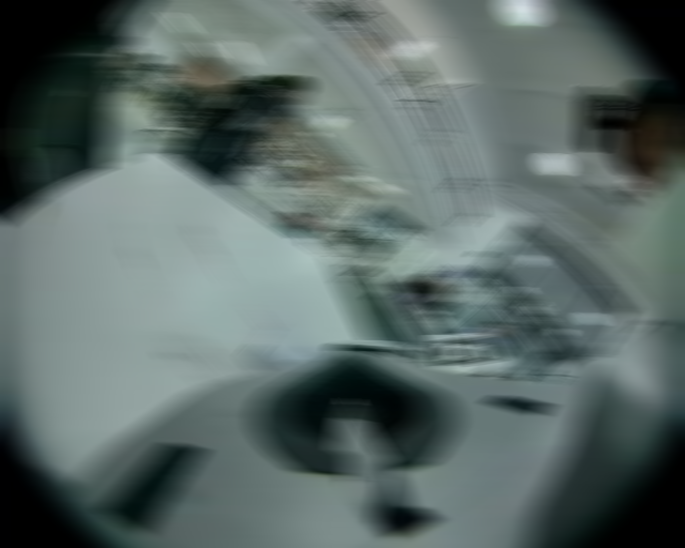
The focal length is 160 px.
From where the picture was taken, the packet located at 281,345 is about 0.6 feet away.
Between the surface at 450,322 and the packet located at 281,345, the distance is 14.4 feet.
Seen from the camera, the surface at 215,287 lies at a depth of 0.6 feet.
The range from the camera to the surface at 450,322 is 11.5 feet.
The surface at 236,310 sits 0.7 feet from the camera.
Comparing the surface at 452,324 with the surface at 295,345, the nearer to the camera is the surface at 295,345.
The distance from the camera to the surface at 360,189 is 17.3 feet.
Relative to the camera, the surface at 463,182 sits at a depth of 10.2 feet.
